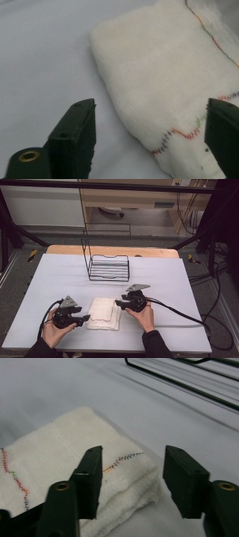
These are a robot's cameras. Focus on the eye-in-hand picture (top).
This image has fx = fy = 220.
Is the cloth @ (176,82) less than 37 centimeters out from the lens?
Yes.
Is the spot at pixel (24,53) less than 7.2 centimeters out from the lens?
No.
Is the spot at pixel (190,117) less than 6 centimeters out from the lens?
No.
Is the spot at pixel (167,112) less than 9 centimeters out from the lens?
No.
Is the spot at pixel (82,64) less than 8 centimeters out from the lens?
No.
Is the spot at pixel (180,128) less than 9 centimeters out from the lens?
No.
